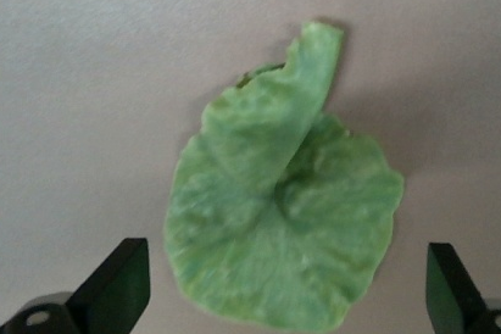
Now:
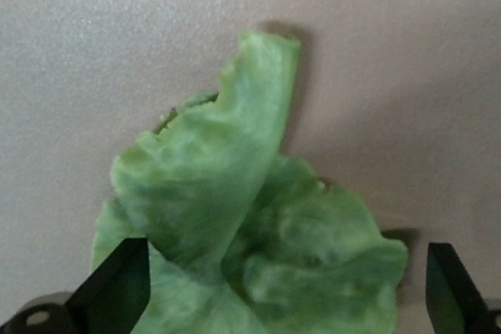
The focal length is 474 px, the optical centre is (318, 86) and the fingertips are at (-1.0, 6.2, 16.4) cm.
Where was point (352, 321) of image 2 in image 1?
[360, 236]
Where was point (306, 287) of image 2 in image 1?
[329, 208]
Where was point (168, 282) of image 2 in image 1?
[230, 199]
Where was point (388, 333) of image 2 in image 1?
[385, 246]
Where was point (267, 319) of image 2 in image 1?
[299, 231]
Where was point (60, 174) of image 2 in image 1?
[157, 116]
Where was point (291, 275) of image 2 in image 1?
[319, 198]
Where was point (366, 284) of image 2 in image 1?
[372, 209]
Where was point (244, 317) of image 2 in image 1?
[282, 229]
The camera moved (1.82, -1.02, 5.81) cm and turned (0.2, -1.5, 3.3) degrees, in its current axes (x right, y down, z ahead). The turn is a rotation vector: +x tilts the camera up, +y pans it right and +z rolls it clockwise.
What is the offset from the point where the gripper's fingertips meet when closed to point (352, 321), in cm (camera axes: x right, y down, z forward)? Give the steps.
Match in image 1: (360, 236)
Lens distortion: small
With the camera's turn undone = (360, 236) rotated by (-0.2, 1.5, -3.3) degrees = (381, 235)
Disparity in y = 235 - 321 = -86 px
Pixels from centre = 235 - 86 = 149 px
Depth = (focal length · move down - pixels from centre · move ahead) / disparity = (474 · (-1.02) - 149 · 5.81) / (-86) = (-483.48 - 865.69) / (-86) = -1349.17 / (-86) = 15.7 cm
Right of the camera = (x - centre x) · depth / focal length = (352 - 318) · 15.7 / 474 = 1.1 cm
Down from the camera = (y - centre y) · depth / focal length = (321 - 86) · 15.7 / 474 = 7.8 cm
Offset = (right, down, depth) - fingertips = (1.1, 7.8, 15.7) - (-1.0, 6.2, 16.4) = (2.1, 1.6, -0.7) cm
Between the fingers? maybe
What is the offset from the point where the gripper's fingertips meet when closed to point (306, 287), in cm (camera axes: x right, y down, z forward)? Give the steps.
Match in image 1: (329, 208)
Lens distortion: small
With the camera's turn undone = (329, 208) rotated by (-0.2, 1.5, -3.3) degrees = (349, 209)
Disparity in y = 209 - 287 = -78 px
Pixels from centre = 209 - 86 = 123 px
Depth = (focal length · move down - pixels from centre · move ahead) / disparity = (474 · (-1.02) - 123 · 5.81) / (-78) = (-483.48 - 714.63) / (-78) = -1198.11 / (-78) = 15.4 cm
Right of the camera = (x - centre x) · depth / focal length = (306 - 318) · 15.4 / 474 = -0.4 cm
Down from the camera = (y - centre y) · depth / focal length = (287 - 86) · 15.4 / 474 = 6.5 cm
Offset = (right, down, depth) - fingertips = (-0.4, 6.5, 15.4) - (-1.0, 6.2, 16.4) = (0.6, 0.3, -1.0) cm
Between the fingers? yes
